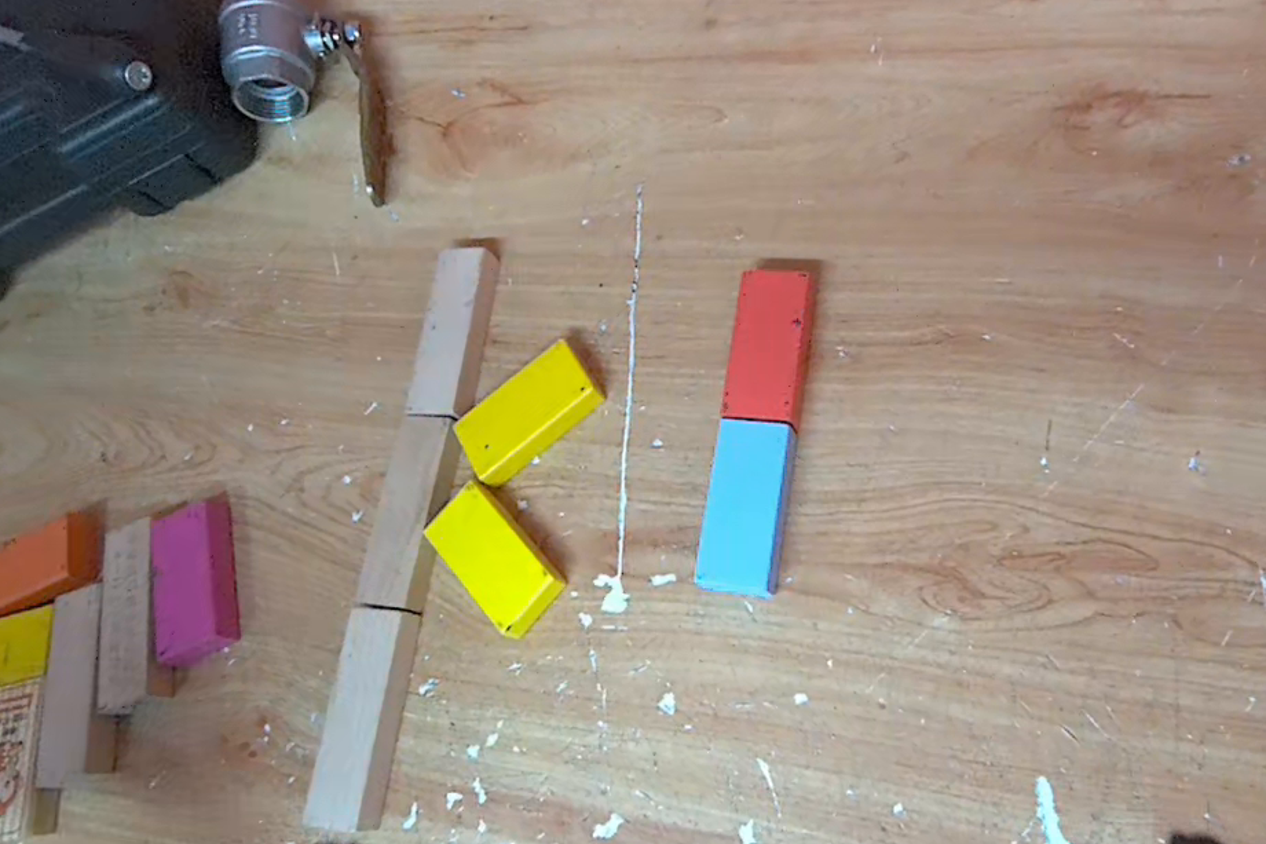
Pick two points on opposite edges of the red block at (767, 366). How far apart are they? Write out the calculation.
Physical size ≈ 6.1 cm
Opposite edges: (760, 422), (781, 269)
Apparent size = sqrt((781 - 760)^2 + (422 - 269)^2) = 154 px
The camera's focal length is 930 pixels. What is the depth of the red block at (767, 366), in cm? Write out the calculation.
Depth = focal length * physical size / apparent size = 930 * 6.1 / 154 = 36.8 cm
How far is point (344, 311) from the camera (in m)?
0.455
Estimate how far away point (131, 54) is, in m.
0.435
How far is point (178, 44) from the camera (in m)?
0.463
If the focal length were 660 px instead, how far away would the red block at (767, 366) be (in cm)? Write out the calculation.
Depth = focal length * physical size / apparent size = 660 * 6.1 / 154 = 26.1 cm
